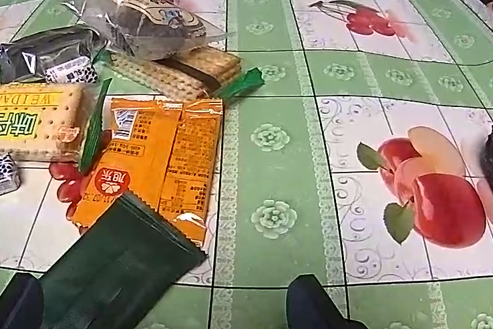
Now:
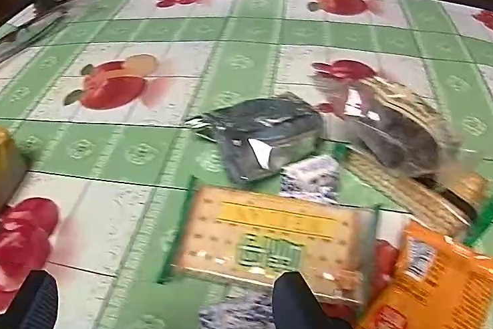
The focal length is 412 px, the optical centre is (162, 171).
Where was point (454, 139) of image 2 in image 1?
[189, 23]
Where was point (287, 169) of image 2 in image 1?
[48, 70]
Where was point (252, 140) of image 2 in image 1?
[24, 53]
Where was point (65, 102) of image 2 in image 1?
out of view
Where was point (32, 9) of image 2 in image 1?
out of view
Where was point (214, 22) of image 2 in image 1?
out of view
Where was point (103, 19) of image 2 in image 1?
out of view
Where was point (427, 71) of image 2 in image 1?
out of view
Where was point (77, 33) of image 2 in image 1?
out of view
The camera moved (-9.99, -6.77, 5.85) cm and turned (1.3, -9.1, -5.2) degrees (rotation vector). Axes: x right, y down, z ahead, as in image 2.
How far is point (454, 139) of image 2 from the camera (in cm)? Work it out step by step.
In image 1: (189, 23)
Lens distortion: too large to triangulate
Depth by eye ≈ 18.9 cm
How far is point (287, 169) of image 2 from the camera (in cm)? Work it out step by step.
In image 1: (48, 70)
Lens distortion: too large to triangulate
Depth by eye ≈ 22.5 cm
